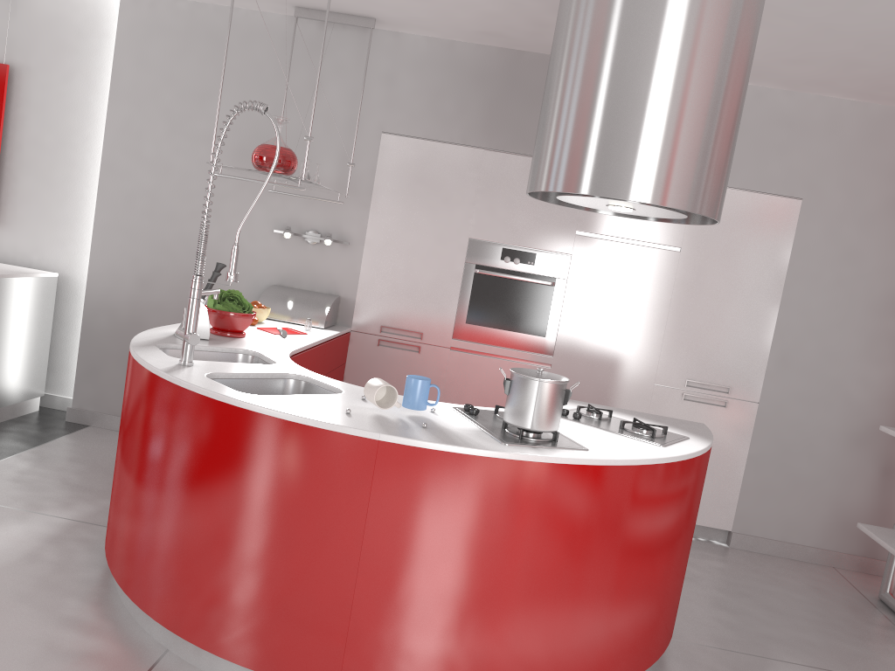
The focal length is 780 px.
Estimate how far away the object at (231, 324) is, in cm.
351.1
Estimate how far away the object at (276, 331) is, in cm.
392.2
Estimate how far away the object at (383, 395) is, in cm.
243.8
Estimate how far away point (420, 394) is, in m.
2.469
